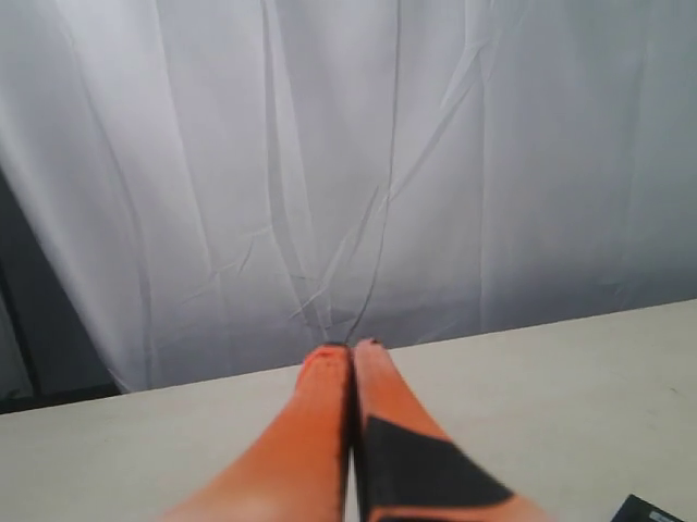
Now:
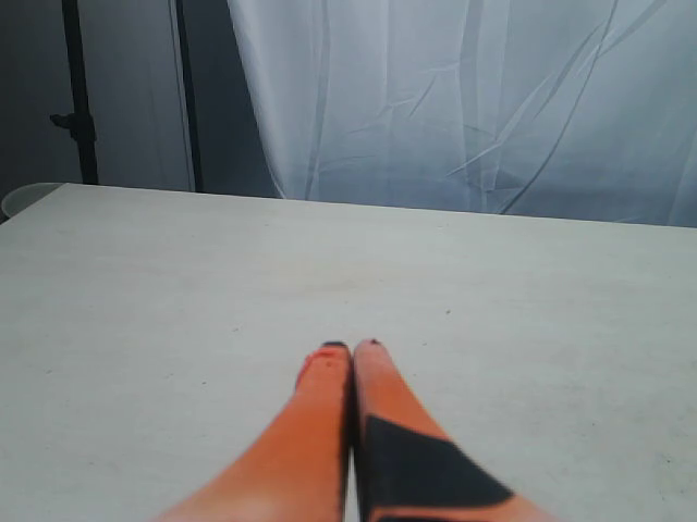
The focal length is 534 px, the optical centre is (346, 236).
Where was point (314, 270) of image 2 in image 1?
[158, 490]
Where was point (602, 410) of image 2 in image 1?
out of view
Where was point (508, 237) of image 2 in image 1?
hidden
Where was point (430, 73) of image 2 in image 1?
[248, 238]
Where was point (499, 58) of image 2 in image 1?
[308, 216]
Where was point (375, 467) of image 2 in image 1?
on the gripper
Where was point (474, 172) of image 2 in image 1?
[310, 314]
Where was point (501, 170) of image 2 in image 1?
[333, 307]
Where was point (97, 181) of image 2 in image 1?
out of view
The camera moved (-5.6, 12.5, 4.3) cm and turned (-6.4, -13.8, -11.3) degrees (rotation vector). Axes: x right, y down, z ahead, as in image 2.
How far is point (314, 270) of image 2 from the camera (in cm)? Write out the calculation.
Same point in image 1: (158, 490)
Lens distortion: small
Corrected for the turn = (158, 490) rotated by (6.4, 13.8, 11.3) degrees = (262, 383)
Disparity in y = 383 − 270 = 113 px
Pixels from centre = 383 − 236 = 147 px
Depth = (focal length × move down − pixels from centre × move ahead) ÷ disparity = (534 × 12.5 − 147 × 4.3) ÷ 113 = (6675 − 632.1) ÷ 113 = 6042.9 ÷ 113 = 53.5 cm
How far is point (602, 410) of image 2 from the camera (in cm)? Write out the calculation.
Same point in image 1: out of view, so can't triangulate
Depth ≈ 39.0 cm
